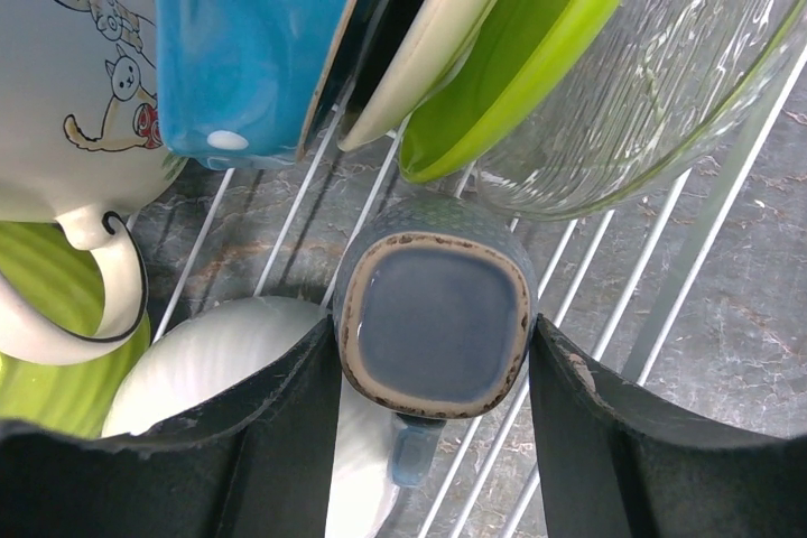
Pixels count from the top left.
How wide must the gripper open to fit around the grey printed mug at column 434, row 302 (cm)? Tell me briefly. It's about 4.8 cm across.
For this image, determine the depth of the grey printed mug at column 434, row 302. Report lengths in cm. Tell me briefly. Around 11.5 cm.
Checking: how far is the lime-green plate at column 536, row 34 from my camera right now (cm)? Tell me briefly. The depth is 10.3 cm.
